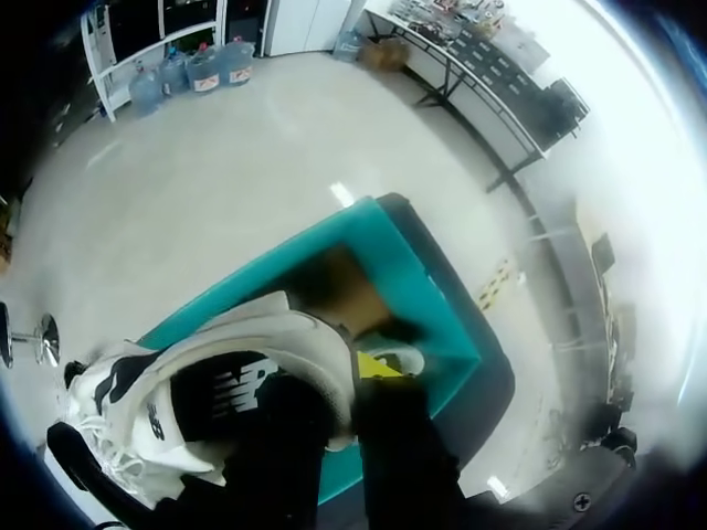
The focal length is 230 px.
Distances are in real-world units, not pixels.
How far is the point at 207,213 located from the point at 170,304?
52.9 centimetres

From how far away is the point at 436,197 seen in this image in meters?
1.618

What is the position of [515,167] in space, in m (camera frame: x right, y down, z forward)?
(1.796, -1.072, 1.823)

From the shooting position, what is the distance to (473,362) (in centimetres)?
28.3

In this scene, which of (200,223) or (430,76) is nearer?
(200,223)

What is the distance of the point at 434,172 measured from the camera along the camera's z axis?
1.686 m

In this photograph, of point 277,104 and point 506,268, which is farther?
point 506,268

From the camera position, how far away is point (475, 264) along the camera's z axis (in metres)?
1.573

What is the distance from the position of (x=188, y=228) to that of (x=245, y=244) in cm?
36.2

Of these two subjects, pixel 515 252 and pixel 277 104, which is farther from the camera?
pixel 515 252

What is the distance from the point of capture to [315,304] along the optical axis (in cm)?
38.3

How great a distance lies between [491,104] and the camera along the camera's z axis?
5.227 ft

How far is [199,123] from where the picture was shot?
1202mm

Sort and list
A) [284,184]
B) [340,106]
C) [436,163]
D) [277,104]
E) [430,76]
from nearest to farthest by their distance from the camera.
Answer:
1. [284,184]
2. [277,104]
3. [340,106]
4. [436,163]
5. [430,76]

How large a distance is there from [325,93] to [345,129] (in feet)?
1.661

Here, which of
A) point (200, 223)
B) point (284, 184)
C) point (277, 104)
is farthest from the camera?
point (277, 104)

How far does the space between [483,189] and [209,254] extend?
2287 mm

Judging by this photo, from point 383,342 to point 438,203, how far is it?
1.530m

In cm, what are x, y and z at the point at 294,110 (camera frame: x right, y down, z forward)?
(-39.3, -119.2, 144.8)

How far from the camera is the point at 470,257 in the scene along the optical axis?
61.85 inches

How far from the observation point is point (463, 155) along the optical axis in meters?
1.924

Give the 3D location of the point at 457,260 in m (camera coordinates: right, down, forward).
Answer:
(0.792, -0.058, 1.524)

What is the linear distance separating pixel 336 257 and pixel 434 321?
0.200 metres
